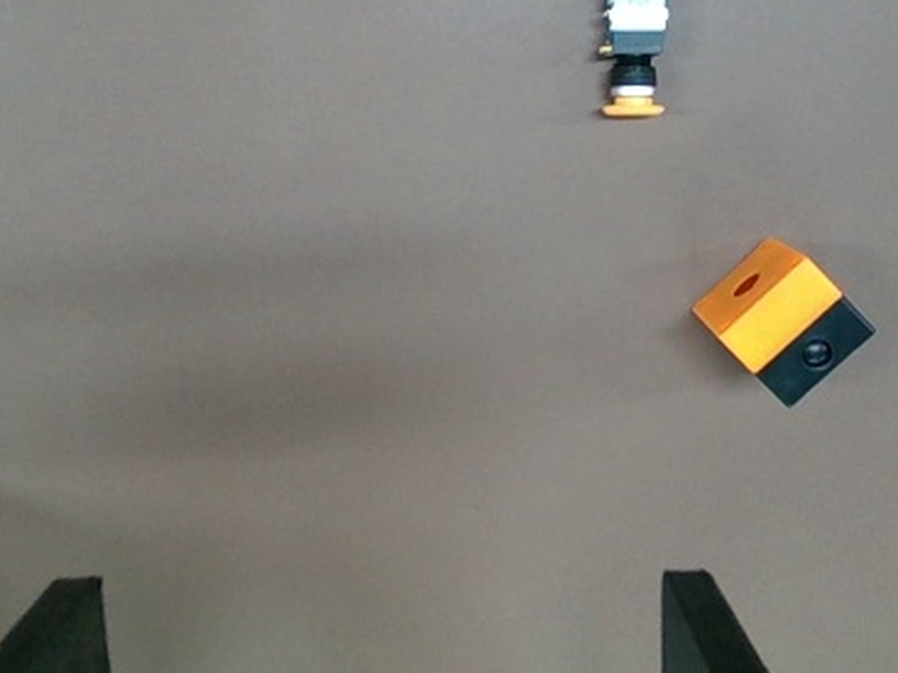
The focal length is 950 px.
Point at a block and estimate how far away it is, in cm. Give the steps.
Pixel: (786, 321)
Edge pixels: (735, 267), (831, 371)
Apparent size = sqrt((831 - 735)^2 + (371 - 267)^2) = 142 px
Actual size: about 8.9 cm
Depth = focal length * actual size / apparent size = 950 * 8.9 / 142 = 59.5 cm
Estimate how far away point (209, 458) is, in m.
0.674
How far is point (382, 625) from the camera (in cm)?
69.5
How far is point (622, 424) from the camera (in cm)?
66.1
